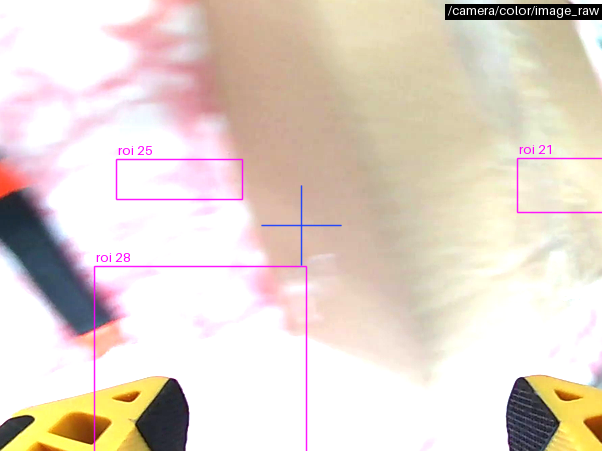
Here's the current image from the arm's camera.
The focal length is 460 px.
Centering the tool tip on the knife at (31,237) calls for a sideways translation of 15.8 cm to the left.
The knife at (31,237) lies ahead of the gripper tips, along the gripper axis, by 10.7 cm.
